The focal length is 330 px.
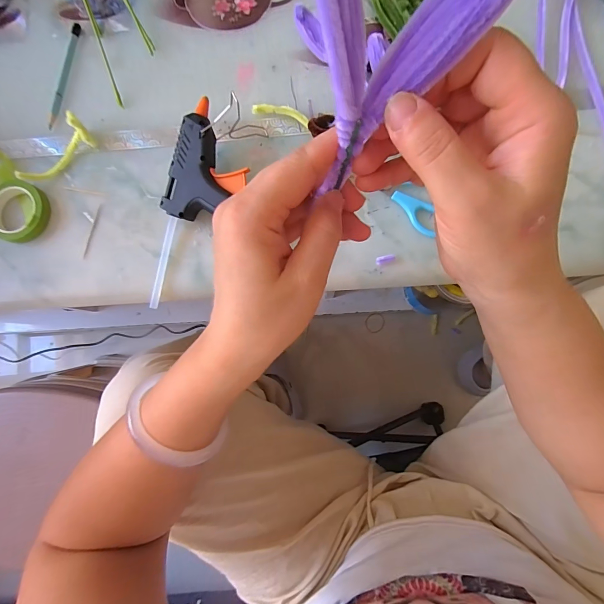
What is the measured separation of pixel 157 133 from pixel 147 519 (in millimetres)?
358

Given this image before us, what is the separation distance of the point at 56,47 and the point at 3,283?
27.1 centimetres

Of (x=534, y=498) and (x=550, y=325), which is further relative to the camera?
(x=534, y=498)

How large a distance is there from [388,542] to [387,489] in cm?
6.8

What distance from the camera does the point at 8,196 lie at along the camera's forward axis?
34.6cm

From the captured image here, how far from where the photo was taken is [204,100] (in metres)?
0.31

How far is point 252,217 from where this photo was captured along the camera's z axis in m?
0.15

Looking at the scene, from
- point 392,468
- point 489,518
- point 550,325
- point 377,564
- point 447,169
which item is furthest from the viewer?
point 392,468

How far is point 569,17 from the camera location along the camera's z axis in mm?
335

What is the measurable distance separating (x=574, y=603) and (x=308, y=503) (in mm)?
262

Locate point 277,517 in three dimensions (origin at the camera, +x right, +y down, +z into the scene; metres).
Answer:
(-0.025, 0.222, 0.341)

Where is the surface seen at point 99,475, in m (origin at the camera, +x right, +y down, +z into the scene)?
(-0.132, 0.113, 0.216)

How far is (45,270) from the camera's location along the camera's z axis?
343 millimetres

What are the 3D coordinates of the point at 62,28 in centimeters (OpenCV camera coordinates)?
(-27.4, -31.2, 37.7)

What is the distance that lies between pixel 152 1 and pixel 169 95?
12.6cm

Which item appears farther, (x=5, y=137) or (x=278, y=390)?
(x=278, y=390)

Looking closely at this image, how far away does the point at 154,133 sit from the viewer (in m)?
0.35

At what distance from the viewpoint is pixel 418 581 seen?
292mm

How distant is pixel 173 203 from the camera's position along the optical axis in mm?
321

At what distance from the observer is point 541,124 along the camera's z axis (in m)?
0.13

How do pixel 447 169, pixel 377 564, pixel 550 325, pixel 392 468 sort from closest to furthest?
pixel 447 169
pixel 550 325
pixel 377 564
pixel 392 468

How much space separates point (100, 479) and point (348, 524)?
0.944 feet

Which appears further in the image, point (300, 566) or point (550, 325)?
point (300, 566)
